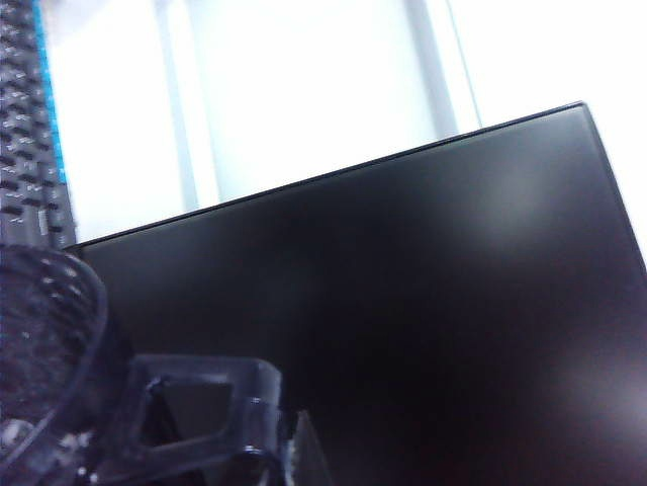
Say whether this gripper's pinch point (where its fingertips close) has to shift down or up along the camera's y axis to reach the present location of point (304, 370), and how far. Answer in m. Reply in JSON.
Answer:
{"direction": "down", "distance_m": 0.034}

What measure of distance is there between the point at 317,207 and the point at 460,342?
0.107 metres

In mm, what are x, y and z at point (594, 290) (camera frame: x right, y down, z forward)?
(131, 24, 227)

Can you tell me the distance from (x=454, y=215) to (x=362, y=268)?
57mm

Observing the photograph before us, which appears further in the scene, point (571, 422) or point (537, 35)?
point (537, 35)

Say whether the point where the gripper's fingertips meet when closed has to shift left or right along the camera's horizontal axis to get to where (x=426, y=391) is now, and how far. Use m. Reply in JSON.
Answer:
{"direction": "right", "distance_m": 0.059}

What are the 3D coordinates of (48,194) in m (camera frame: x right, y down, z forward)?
(-0.224, -0.037, 0.369)

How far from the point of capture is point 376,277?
252 mm

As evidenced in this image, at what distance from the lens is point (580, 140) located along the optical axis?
237 mm

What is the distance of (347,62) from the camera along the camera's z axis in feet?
1.536

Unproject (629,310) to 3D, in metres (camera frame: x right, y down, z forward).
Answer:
(0.145, 0.033, 0.222)

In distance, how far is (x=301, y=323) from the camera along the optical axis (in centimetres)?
25.7

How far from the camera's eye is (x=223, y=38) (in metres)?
0.501

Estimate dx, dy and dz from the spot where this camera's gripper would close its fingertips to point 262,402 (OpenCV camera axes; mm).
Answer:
(-4, -7, -8)

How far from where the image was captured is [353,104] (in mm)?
462

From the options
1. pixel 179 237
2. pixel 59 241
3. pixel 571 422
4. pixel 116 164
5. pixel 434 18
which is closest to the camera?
pixel 571 422

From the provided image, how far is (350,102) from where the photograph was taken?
1.518 ft

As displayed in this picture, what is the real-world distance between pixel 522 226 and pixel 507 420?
0.321 feet

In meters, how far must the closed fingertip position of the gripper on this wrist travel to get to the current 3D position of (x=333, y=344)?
0.158

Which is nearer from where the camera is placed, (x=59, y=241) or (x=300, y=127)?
(x=59, y=241)

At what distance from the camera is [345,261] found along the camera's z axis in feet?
0.843

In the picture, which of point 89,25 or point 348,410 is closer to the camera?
point 348,410

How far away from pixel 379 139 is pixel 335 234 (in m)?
0.218

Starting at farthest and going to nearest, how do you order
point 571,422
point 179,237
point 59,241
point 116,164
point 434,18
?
point 116,164, point 434,18, point 59,241, point 179,237, point 571,422

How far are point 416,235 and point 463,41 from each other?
263 millimetres

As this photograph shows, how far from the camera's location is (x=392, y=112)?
1.479ft

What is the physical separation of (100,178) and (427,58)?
362 mm
